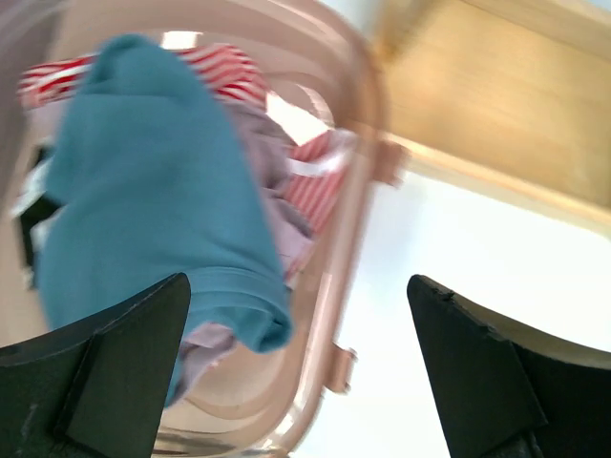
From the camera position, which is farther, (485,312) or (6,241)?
(6,241)

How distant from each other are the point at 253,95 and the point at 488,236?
1.056ft

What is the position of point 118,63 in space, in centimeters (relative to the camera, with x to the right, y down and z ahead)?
(-13.6, -12.2, 26.5)

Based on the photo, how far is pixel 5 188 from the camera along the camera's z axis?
338mm

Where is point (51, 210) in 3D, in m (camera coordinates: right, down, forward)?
(-0.229, -0.020, 0.330)

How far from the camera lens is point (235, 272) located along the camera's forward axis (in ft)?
0.975

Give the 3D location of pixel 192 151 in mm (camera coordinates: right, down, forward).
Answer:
(-82, -58, 266)

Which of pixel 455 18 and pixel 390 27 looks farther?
pixel 455 18

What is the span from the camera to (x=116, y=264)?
11.02 inches

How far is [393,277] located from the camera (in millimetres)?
434

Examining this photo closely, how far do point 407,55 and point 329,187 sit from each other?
8.66 inches

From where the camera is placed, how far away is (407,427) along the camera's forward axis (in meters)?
0.432

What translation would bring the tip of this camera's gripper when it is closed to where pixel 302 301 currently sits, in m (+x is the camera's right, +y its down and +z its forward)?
(-0.003, 0.047, 0.213)

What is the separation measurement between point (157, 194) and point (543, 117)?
0.464 meters

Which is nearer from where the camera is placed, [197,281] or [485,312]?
[485,312]

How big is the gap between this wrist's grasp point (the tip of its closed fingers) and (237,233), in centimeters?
16.0

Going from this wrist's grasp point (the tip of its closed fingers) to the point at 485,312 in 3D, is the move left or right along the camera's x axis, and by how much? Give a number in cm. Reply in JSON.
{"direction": "right", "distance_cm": 5.1}

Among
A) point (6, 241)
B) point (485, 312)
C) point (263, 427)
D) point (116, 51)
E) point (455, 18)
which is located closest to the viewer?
point (485, 312)

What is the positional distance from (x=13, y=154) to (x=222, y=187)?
0.704ft

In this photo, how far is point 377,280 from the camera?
43.1 cm

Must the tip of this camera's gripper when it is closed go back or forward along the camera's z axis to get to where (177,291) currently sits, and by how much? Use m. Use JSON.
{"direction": "back", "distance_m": 0.019}

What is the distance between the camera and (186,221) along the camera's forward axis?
279mm

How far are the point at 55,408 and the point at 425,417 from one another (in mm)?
453

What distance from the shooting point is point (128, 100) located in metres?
0.263

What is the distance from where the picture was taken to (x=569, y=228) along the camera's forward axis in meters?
0.469

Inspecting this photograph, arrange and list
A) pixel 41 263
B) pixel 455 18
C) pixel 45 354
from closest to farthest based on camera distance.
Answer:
1. pixel 45 354
2. pixel 41 263
3. pixel 455 18

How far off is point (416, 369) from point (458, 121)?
0.984 ft
